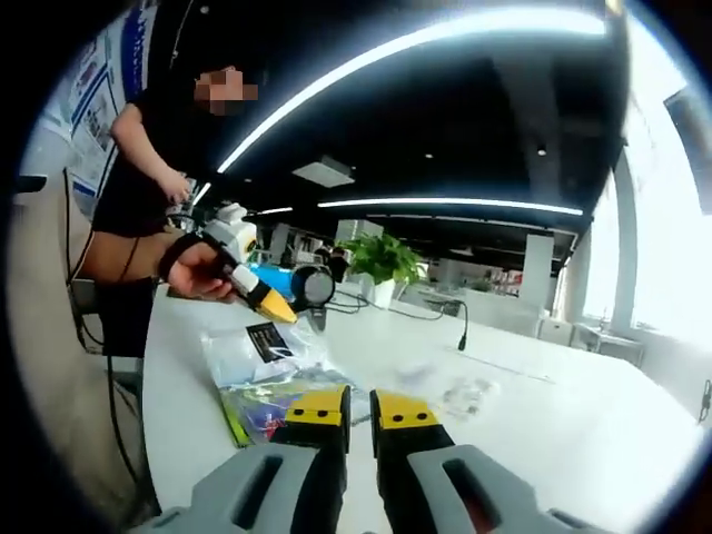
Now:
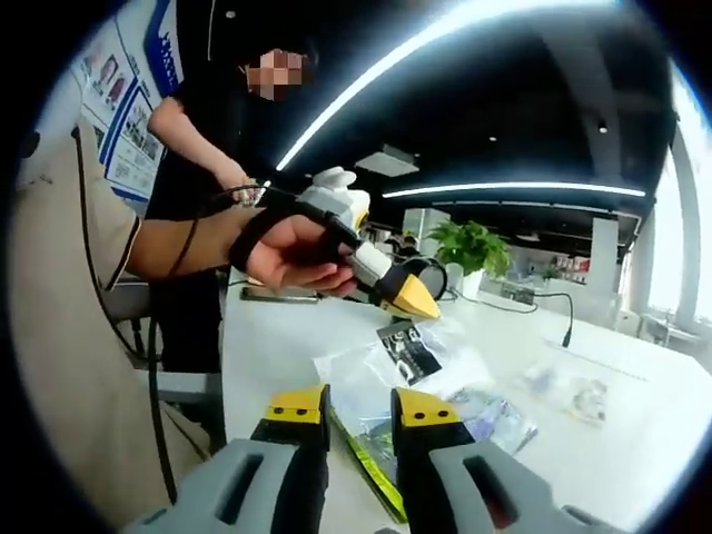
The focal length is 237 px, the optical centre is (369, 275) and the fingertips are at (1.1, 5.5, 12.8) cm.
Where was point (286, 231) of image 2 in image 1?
[194, 254]
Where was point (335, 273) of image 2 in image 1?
[221, 286]
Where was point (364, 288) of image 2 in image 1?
[243, 297]
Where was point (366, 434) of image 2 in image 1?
[232, 392]
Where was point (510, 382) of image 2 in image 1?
[376, 376]
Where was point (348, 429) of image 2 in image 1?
[221, 389]
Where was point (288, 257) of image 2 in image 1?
[194, 273]
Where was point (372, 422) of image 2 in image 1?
[237, 384]
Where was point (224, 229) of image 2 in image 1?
[155, 249]
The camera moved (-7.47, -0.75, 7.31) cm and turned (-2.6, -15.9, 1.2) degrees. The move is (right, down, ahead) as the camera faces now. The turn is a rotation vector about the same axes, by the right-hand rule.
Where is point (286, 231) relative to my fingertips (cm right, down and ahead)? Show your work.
Match in image 1: (194, 254)
Lens distortion: too large to triangulate
Depth by eye ≈ 20.9 cm
Right of the camera ≈ -7.8 cm
Down from the camera ≈ -4.0 cm
From the fingertips = (right, down, depth) − fingertips = (-7.8, -4.0, 20.9) − (1.1, 5.5, 12.8) = (-8.9, -9.5, 8.1) cm
Between the fingers? no
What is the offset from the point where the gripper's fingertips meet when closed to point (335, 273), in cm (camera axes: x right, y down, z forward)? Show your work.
Match in image 1: (221, 286)
Lens distortion: too large to triangulate
Depth by eye ≈ 20.7 cm
Right of the camera = (x − centre x) × depth / focal length = (335 − 369) × 20.7 / 237 = -3.0 cm
Down from the camera = (y − centre y) × depth / focal length = (273 − 275) × 20.7 / 237 = -0.2 cm
From the fingertips = (right, down, depth) − fingertips = (-3.0, -0.2, 20.7) − (1.1, 5.5, 12.8) = (-4.1, -5.7, 7.9) cm
Between the fingers? no
